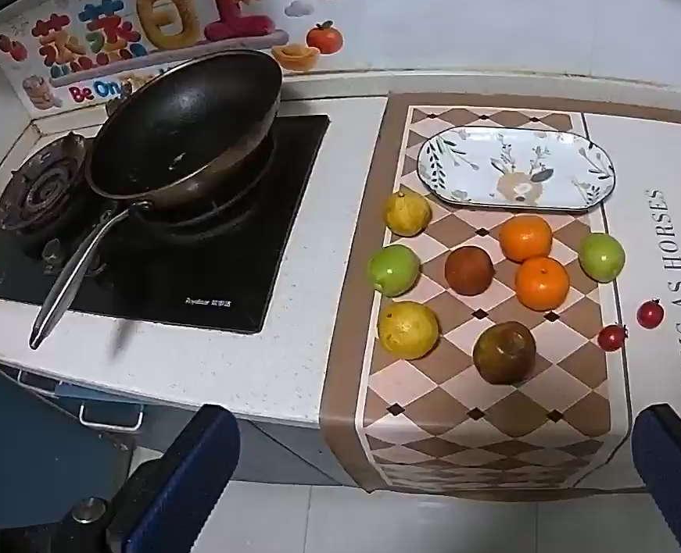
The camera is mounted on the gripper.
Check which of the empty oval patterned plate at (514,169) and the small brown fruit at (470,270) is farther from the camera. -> Of the two, the empty oval patterned plate at (514,169) and the small brown fruit at (470,270), the farther is the empty oval patterned plate.
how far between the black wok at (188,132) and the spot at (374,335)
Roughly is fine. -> As the crow flies, the black wok at (188,132) to the spot at (374,335) is 456 millimeters.
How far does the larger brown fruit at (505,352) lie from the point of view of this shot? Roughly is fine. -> By my estimate, the larger brown fruit at (505,352) is 447 millimeters from the camera.
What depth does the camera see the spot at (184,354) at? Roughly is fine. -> In this image, the depth of the spot at (184,354) is roughly 588 millimeters.
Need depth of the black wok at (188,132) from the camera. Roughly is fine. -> In this image, the depth of the black wok at (188,132) is roughly 734 millimeters.
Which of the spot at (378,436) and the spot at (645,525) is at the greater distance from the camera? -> Comparing how far the spot at (378,436) and the spot at (645,525) are from the camera, the farther is the spot at (645,525).
